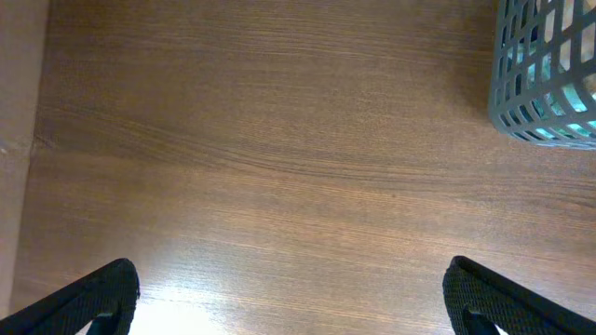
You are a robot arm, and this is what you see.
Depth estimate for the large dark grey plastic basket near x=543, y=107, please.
25.1cm
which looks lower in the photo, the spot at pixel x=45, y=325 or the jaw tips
the spot at pixel x=45, y=325
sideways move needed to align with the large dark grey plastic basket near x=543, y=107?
right: 20.5cm
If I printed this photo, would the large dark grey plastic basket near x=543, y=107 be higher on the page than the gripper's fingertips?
yes
